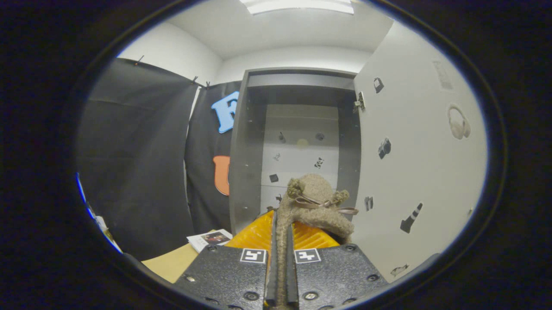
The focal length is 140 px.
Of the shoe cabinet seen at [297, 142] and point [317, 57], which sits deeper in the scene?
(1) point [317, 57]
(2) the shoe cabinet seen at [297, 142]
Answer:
(1)
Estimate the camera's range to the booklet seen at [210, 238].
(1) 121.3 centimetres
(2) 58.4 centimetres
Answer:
(2)
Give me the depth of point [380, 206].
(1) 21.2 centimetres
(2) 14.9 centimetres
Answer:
(1)
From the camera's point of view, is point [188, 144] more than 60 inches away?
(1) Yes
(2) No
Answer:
(2)
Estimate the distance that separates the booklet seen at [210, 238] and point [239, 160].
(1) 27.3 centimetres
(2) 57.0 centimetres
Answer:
(2)
